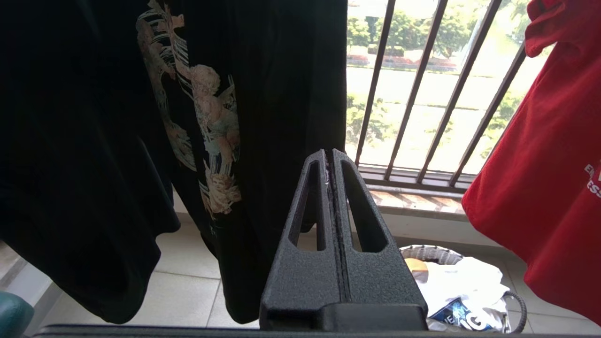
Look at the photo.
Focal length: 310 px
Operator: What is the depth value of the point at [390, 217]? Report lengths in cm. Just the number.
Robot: 101.6
